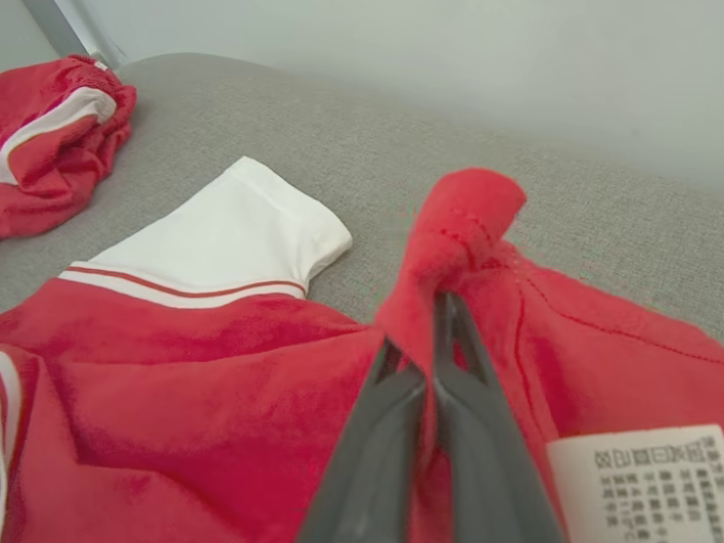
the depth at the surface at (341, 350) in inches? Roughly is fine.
8 inches
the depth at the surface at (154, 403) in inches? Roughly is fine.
8 inches
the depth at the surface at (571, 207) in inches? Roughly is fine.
11 inches
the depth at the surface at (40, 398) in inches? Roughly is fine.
9 inches
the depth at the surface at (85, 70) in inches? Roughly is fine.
16 inches
